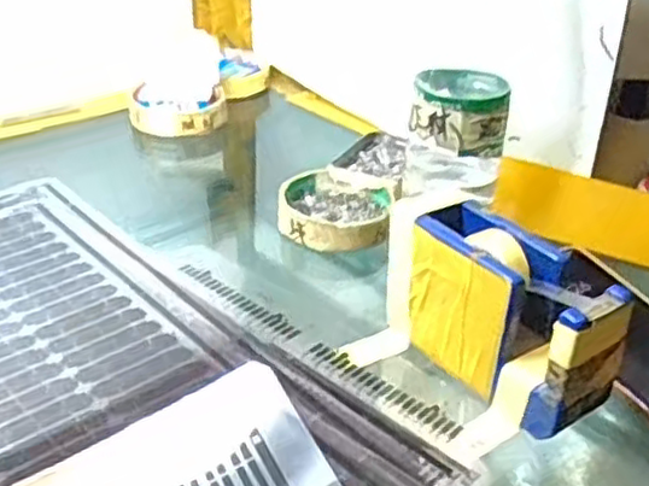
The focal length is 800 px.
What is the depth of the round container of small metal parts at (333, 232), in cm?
57.3
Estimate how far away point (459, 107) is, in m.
0.51
